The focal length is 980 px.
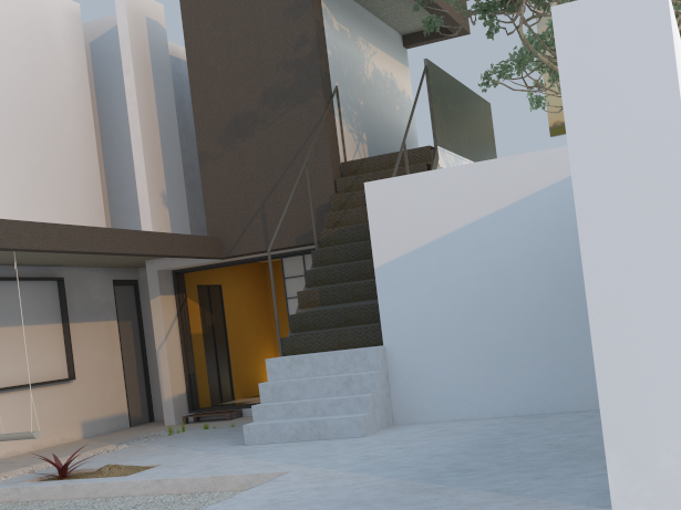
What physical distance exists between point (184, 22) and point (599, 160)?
29.1 feet

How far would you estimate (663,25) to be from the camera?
426cm

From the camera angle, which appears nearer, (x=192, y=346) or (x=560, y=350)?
(x=560, y=350)

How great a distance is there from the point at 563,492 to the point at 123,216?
10198mm

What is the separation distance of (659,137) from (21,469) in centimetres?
735

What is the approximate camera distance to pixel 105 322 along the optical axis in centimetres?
1290

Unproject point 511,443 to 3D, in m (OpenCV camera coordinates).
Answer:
(1.19, 1.32, 6.79)

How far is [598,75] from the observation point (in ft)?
14.3

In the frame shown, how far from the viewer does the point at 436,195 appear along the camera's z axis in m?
8.80

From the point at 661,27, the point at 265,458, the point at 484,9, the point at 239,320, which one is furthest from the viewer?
the point at 239,320

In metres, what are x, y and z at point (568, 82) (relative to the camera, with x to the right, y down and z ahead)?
(1.01, -0.76, 4.41)

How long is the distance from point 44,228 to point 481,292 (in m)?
4.02

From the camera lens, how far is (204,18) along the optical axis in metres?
12.2

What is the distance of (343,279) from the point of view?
1012 centimetres

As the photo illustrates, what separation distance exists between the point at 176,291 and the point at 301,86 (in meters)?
3.31

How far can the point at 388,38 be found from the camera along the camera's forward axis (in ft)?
46.7

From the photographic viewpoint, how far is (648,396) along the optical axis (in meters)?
4.24

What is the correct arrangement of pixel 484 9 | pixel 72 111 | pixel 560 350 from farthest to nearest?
pixel 72 111 → pixel 484 9 → pixel 560 350

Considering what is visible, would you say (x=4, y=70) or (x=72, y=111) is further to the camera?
(x=72, y=111)

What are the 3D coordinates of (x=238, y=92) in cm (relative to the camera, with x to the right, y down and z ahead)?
(-124, -197, 1200)

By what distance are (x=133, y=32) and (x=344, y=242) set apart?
4637mm

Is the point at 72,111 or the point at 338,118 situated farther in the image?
the point at 72,111

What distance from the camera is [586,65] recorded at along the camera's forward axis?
14.4 feet
